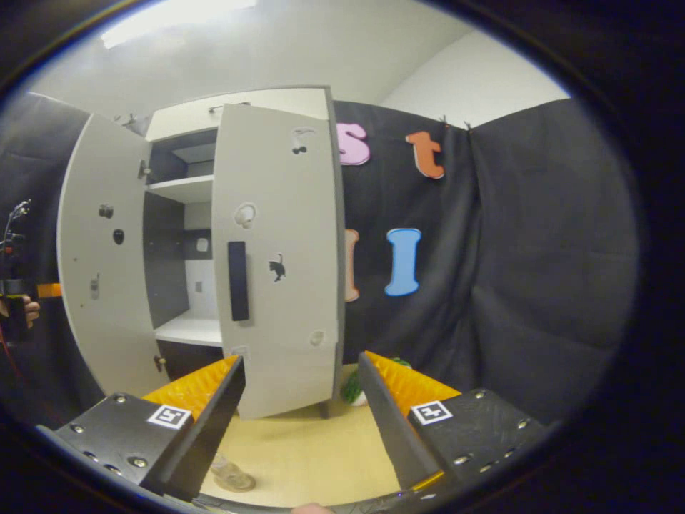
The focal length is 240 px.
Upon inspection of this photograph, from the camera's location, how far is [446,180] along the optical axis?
99.6 cm

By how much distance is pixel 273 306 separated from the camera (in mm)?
449

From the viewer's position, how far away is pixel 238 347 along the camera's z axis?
40.7 centimetres

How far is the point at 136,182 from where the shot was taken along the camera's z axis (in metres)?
0.364

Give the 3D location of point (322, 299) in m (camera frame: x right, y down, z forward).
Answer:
(-0.044, 0.108, 0.508)

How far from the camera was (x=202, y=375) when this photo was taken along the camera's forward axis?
0.096 meters

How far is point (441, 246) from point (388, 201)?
1.134 feet

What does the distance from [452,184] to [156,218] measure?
1.231 meters

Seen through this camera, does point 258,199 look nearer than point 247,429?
Yes

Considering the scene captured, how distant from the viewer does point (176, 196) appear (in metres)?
0.534

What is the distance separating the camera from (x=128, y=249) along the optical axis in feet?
1.181

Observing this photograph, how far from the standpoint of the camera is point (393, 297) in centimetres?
98.3

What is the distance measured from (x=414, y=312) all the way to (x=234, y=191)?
93.7cm

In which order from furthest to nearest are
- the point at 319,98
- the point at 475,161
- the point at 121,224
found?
the point at 475,161 > the point at 319,98 > the point at 121,224

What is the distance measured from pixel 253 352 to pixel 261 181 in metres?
0.410

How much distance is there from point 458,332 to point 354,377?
70.7 centimetres

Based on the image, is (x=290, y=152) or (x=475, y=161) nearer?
(x=290, y=152)

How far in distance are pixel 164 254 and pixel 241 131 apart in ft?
1.568

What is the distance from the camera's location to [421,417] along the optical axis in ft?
0.220

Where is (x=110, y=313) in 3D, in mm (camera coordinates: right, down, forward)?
(-472, 134, 274)

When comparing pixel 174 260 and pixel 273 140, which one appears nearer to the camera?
pixel 273 140

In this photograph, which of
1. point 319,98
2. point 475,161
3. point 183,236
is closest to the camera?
point 319,98

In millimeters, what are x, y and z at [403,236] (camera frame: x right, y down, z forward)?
(264, -97, 960)
